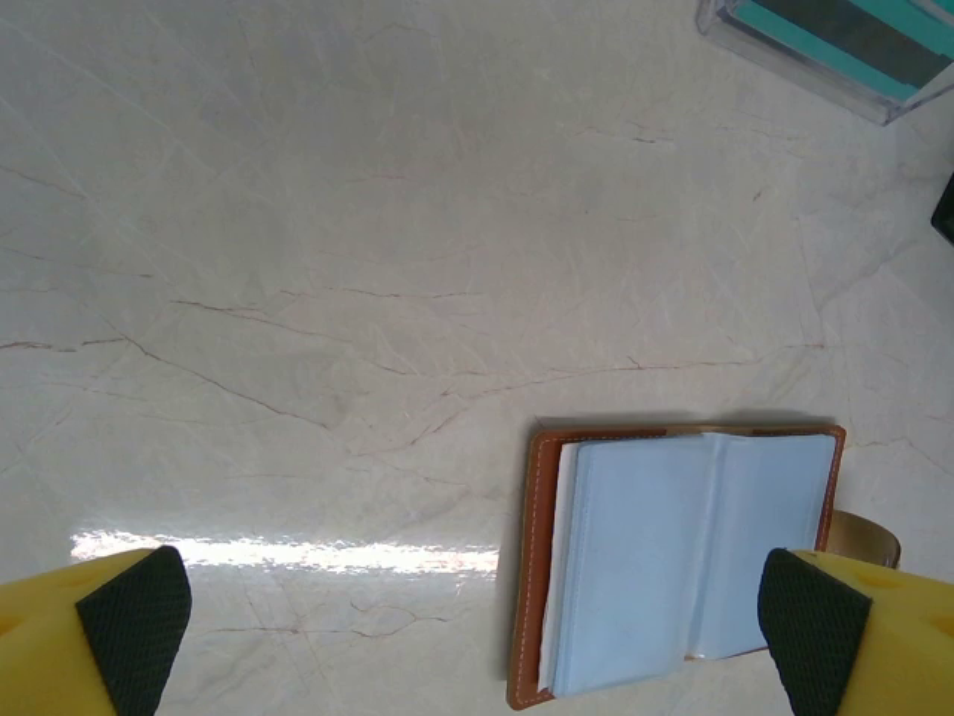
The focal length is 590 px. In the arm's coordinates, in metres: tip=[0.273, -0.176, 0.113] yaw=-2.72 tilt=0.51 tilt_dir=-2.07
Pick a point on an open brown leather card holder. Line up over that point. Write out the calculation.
Open brown leather card holder: at (684, 551)
Where the gripper would land: (344, 431)
Offset right in the image ~ 0.127 m
Offset up in the image ~ -0.060 m
Image right, in the arm's axes = (cos(yaw), sin(yaw)) = (cos(-2.72), sin(-2.72)) = (-0.912, -0.409)
Image up, in the arm's axes = (-sin(yaw), cos(yaw)) = (0.409, -0.912)
Move = offset right * image right + offset up * image up = 0.127 * (-0.912, -0.409) + (-0.060) * (0.409, -0.912) = (-0.140, 0.003) m
Target = tip + move = (0.273, -0.176) + (-0.140, 0.003) = (0.133, -0.173) m
Distance to move = sqrt((-0.140)**2 + 0.003**2) = 0.140 m
Lined up already (within 0.02 m)? 0.140 >= 0.02, so no
